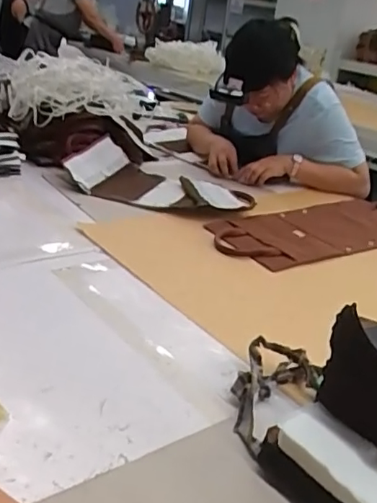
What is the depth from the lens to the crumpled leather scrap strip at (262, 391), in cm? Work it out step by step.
Edge pixels: (304, 350), (233, 431)
Actual size parallel to the image plane ≈ 13.4 cm
Apparent size = √((304 - 233)² + (431 - 350)²) = 108 px
Focal length ≈ 560 px
Depth = focal length · actual size / apparent size = 560 · 13.4 / 108 = 69.5 cm
